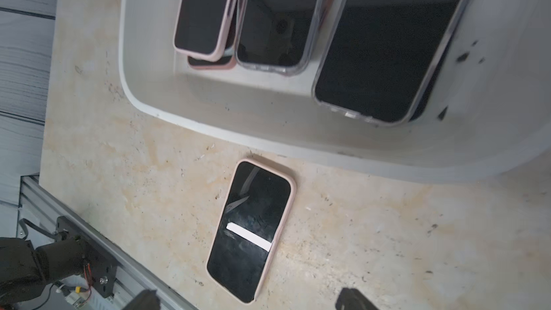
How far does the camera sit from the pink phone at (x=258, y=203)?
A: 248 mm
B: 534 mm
A: 248 mm

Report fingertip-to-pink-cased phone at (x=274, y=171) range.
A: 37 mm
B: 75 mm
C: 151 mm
C: 151 mm

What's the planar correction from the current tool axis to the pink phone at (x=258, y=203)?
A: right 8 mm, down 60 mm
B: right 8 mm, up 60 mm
A: right 8 mm, down 60 mm

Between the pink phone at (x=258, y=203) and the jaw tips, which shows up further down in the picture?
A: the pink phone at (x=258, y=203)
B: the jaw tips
B: the jaw tips

